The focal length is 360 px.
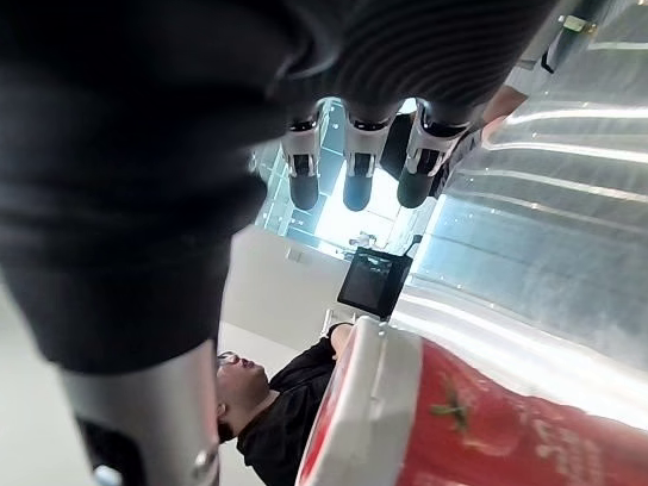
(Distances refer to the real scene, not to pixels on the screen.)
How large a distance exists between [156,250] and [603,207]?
0.824 ft

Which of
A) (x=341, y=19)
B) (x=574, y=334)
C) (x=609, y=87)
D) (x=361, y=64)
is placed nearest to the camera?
(x=341, y=19)

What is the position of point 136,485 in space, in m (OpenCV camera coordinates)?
(-0.035, 0.046, 0.063)

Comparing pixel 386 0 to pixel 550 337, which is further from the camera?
pixel 550 337

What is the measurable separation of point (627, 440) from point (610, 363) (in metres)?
0.09

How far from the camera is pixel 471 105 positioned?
103 mm

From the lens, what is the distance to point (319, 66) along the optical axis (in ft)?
0.23

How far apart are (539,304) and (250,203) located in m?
0.23

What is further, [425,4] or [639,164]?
[639,164]

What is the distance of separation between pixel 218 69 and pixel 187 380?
52 mm

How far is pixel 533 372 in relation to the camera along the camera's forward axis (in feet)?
0.69

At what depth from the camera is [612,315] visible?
0.606 ft

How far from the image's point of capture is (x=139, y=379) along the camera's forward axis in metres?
0.06

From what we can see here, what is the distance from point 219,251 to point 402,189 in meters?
0.14

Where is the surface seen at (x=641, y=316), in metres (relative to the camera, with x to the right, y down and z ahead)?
(0.145, 0.034, 0.170)

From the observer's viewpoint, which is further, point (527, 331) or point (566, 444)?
point (527, 331)

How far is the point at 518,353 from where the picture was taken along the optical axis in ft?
0.75

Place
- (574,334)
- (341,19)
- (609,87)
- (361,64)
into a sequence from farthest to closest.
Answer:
(609,87), (574,334), (361,64), (341,19)

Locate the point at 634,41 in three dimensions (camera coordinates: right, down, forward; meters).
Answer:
(0.206, -0.134, 0.256)

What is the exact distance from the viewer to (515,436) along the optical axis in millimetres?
92

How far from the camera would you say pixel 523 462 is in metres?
0.09

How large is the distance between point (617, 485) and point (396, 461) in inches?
2.13

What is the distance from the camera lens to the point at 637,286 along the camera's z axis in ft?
0.58
